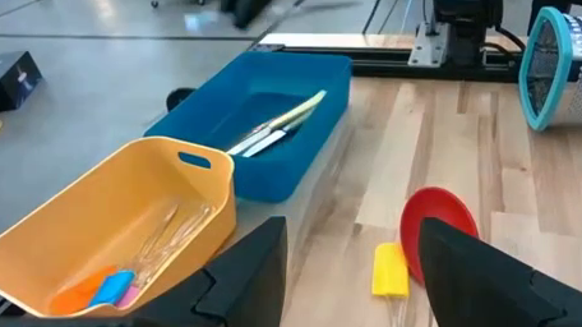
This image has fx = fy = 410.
| measured depth of the teal bin @ (x=203, y=115) (m) | 0.6 |
| the surface at (x=132, y=248) depth (m) | 0.4 |
| the surface at (x=134, y=7) distance to camera (m) | 4.3 |
| measured depth of the surface at (x=539, y=46) (m) | 0.5 |
| the surface at (x=31, y=119) to the teal bin @ (x=203, y=115) straight line (m) | 2.6 |
